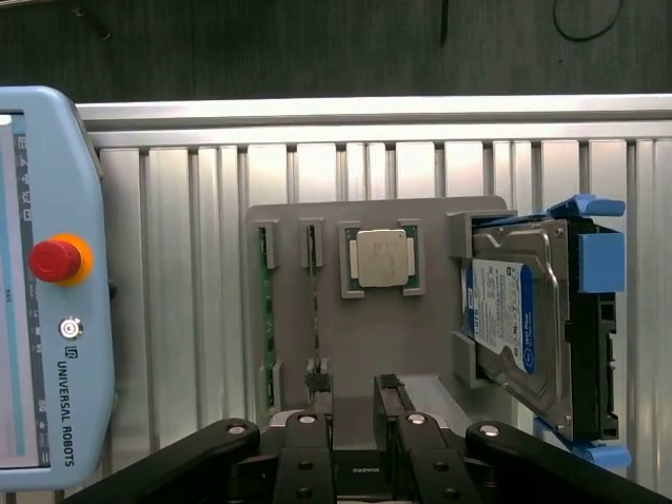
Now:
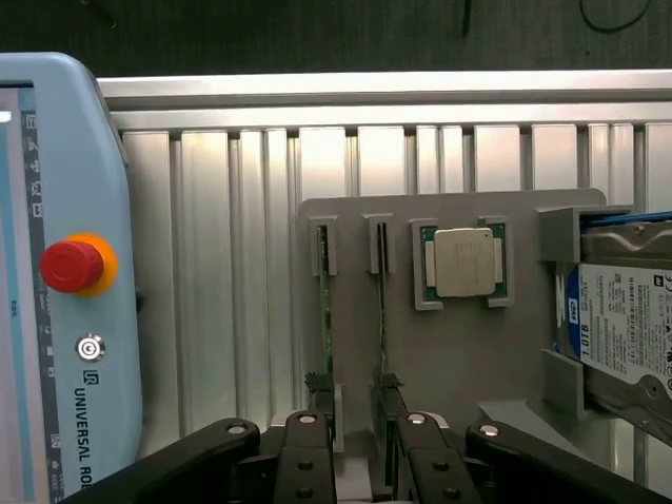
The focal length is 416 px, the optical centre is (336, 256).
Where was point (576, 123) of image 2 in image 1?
[482, 141]
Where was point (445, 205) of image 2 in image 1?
[366, 209]
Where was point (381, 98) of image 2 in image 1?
[317, 120]
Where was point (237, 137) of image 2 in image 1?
[196, 153]
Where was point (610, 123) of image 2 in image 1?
[511, 141]
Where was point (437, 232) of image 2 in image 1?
[359, 233]
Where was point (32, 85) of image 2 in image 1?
[22, 113]
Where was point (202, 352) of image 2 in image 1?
[167, 334]
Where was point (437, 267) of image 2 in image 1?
[359, 262]
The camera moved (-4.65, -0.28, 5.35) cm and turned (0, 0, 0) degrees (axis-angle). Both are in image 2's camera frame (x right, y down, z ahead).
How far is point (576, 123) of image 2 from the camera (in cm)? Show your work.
Match in image 1: (482, 141)
Lens distortion: small
Corrected for the turn = (482, 141) rotated by (0, 0, 0) degrees = (482, 141)
Shift in x = 482 − 576 = -94 px
Pixels from centre = 482 − 336 = 146 px
Depth = (focal length × move right − pixels from centre × move ahead) ÷ shift = (416 × (-4.65) − 146 × 5.35) ÷ (-94) = (-1934.4 − 781.1) ÷ (-94) = -2715.5 ÷ (-94) = 28.9 cm
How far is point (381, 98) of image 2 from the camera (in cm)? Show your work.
Match in image 1: (317, 120)
Lens distortion: small
Corrected for the turn = (317, 120) rotated by (0, 0, 0) degrees = (317, 120)
Shift in x = 317 − 381 = -64 px
Pixels from centre = 317 − 336 = -19 px
Depth = (focal length × move right − pixels from centre × move ahead) ÷ shift = (416 × (-4.65) − (-19) × 5.35) ÷ (-64) = (-1934.4 − (-101.65)) ÷ (-64) = -1832.75 ÷ (-64) = 28.6 cm
